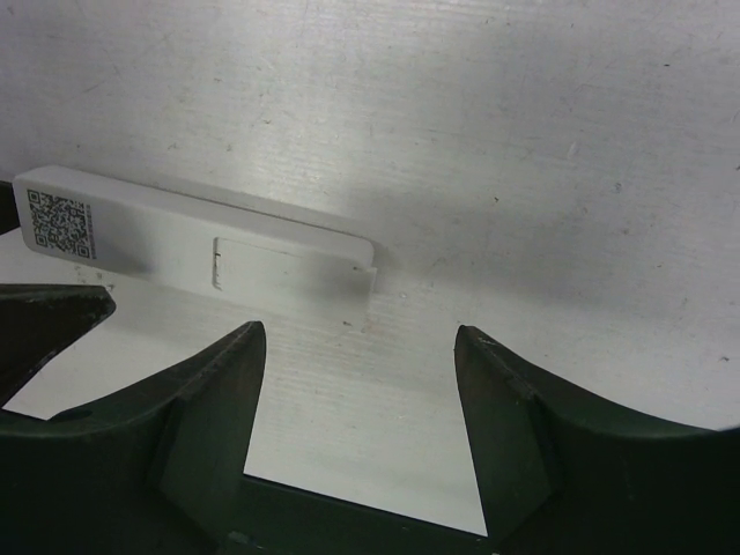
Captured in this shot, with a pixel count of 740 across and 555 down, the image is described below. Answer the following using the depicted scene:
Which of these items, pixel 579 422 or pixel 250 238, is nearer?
pixel 579 422

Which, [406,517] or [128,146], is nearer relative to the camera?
[128,146]

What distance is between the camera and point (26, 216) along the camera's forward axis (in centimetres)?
18.8

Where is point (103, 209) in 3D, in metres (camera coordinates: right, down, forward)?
(-0.106, -0.026, 0.181)

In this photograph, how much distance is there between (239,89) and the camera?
0.558ft

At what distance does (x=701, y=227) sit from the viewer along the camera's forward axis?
16.1 centimetres

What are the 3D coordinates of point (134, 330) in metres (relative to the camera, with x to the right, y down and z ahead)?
(-0.121, 0.028, 0.236)

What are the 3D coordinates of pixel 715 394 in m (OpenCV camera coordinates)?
(0.146, 0.050, 0.189)

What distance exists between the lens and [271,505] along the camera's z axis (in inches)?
11.04

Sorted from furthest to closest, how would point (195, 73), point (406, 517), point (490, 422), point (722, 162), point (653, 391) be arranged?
point (406, 517) → point (653, 391) → point (195, 73) → point (722, 162) → point (490, 422)

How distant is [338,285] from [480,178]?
6.7 centimetres

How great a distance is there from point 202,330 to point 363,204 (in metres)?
0.11

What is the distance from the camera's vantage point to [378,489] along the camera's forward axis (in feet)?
0.84

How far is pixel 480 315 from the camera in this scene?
0.19 meters

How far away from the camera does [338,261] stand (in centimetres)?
17.3

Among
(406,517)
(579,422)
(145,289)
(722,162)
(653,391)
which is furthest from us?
(406,517)

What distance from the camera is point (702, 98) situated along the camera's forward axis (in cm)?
14.4

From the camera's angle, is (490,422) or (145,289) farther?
(145,289)

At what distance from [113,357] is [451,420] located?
18.4 centimetres

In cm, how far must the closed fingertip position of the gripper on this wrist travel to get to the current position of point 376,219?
5.4

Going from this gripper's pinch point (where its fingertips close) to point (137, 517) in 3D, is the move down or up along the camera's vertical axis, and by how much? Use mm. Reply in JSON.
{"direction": "down", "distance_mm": 17}

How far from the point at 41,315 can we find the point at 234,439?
85 millimetres

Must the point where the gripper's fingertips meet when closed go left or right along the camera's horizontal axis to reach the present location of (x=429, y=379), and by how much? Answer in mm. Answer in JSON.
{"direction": "right", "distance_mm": 32}

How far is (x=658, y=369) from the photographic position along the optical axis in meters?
0.19

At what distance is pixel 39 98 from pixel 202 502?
18.4cm

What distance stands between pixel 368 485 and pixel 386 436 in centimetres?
4.1

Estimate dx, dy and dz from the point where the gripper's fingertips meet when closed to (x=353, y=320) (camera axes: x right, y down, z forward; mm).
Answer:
(-3, -1, 33)
